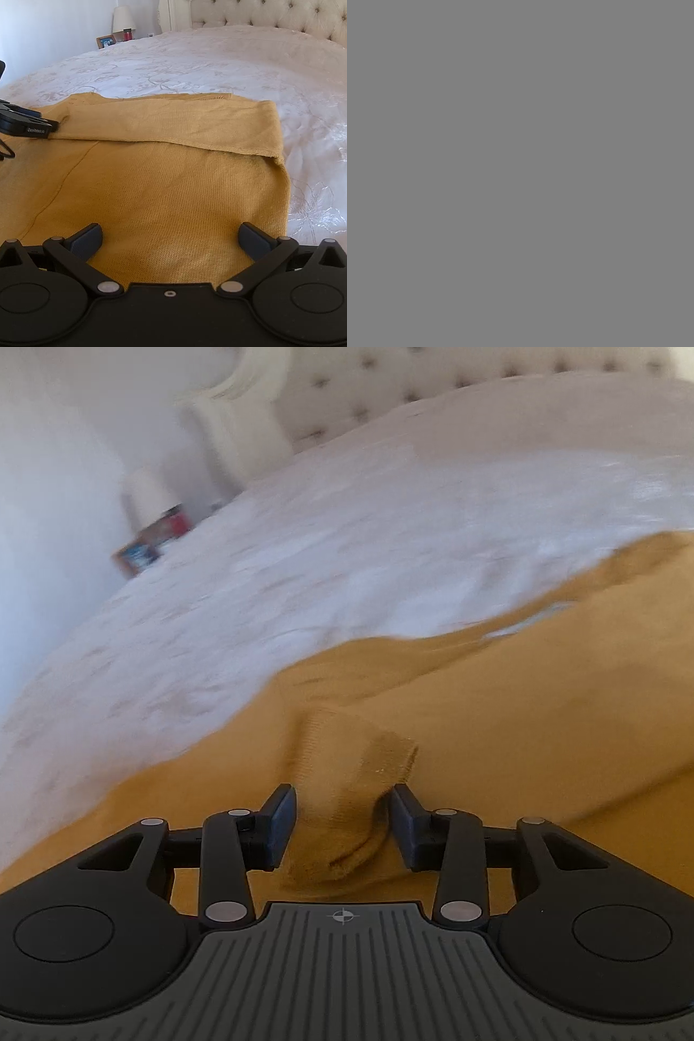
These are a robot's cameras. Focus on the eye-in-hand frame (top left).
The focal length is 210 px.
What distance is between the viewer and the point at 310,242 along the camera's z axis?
0.116m

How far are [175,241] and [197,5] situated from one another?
1.524m

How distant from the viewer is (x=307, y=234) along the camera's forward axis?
12.1 centimetres

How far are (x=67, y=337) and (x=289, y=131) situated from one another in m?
0.277

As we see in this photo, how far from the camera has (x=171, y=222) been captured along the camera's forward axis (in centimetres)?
14.3

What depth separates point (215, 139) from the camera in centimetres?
21.9

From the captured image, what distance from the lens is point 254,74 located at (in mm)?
436

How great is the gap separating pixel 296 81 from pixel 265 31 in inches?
24.88

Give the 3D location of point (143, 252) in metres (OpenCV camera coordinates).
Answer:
(-0.020, 0.050, 0.125)

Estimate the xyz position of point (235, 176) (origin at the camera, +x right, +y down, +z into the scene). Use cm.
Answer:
(5.3, 0.3, 17.4)

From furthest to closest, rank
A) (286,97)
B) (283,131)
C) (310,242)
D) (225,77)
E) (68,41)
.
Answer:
(68,41) → (225,77) → (286,97) → (283,131) → (310,242)

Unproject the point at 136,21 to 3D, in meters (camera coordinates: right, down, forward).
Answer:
(-0.324, -1.351, 1.464)

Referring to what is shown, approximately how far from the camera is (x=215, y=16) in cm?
105.2

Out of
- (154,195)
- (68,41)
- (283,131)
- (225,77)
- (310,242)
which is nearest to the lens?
(310,242)

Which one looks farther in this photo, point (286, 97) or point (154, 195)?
point (286, 97)

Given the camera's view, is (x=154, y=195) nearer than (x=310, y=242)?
No

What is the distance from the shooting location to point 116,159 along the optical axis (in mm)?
203

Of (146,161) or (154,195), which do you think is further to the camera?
(146,161)

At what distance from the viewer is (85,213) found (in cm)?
15.2

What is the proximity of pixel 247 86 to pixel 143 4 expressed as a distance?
1659mm

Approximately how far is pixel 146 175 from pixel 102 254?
8.0 centimetres

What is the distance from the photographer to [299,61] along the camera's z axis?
21.91 inches

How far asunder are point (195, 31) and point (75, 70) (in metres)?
0.772
